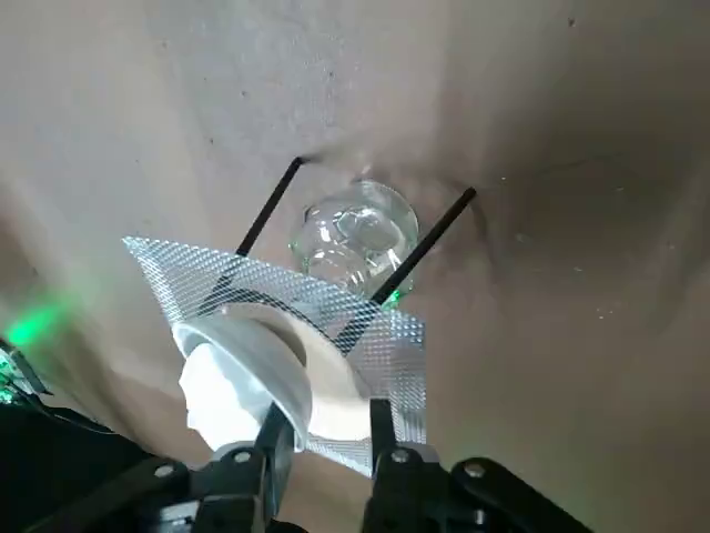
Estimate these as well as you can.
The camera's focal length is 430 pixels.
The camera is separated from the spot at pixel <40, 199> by 0.44 metres.
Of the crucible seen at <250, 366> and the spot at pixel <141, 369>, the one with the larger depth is the spot at pixel <141, 369>.
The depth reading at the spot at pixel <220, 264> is 0.16 metres.
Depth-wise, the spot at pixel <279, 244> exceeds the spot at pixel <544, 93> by 0.14 metres.
